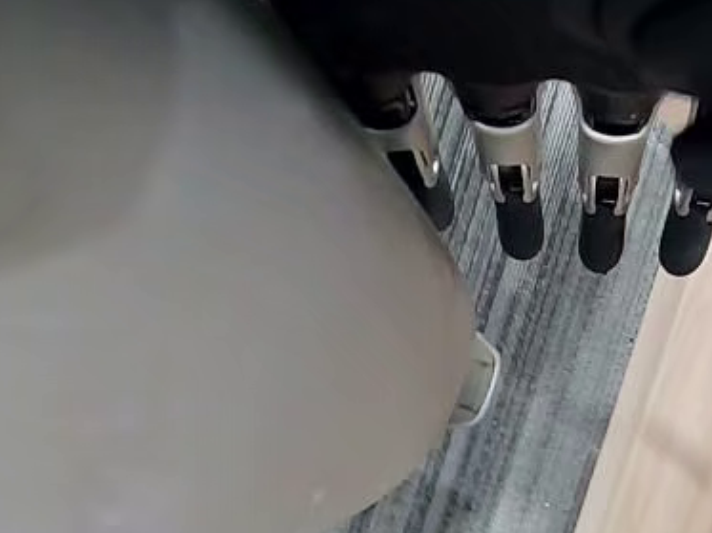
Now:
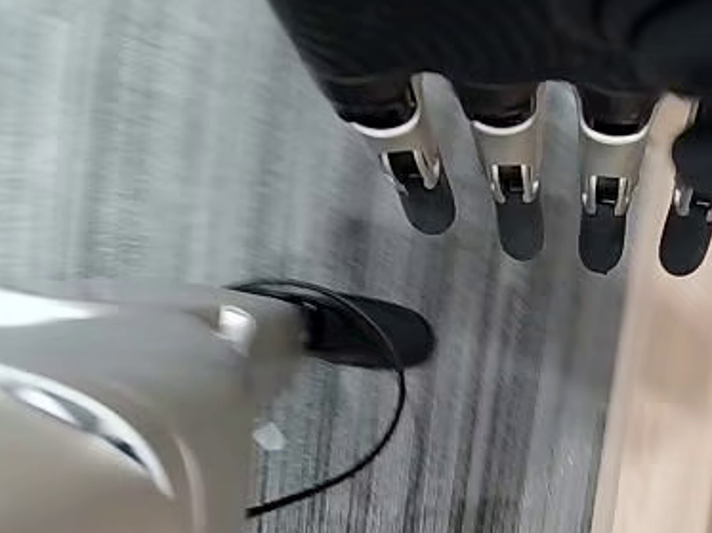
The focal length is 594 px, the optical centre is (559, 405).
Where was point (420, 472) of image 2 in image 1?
hidden
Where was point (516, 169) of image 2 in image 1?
on the gripper
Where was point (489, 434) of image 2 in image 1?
[461, 461]
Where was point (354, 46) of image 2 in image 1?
on the gripper
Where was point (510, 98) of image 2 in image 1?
on the gripper
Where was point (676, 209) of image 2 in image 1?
on the gripper
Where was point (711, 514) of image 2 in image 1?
out of view
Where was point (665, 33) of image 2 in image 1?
on the gripper
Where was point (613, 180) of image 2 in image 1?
on the gripper
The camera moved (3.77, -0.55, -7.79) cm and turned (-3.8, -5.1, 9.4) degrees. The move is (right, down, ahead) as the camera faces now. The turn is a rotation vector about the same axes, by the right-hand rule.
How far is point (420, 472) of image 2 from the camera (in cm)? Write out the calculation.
Same point in image 1: hidden, so can't triangulate
Depth by eye ≈ 58.5 cm
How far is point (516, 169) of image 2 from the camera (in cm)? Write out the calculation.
Same point in image 1: it moves with the camera, so can't triangulate
Depth by eye ≈ 15.2 cm
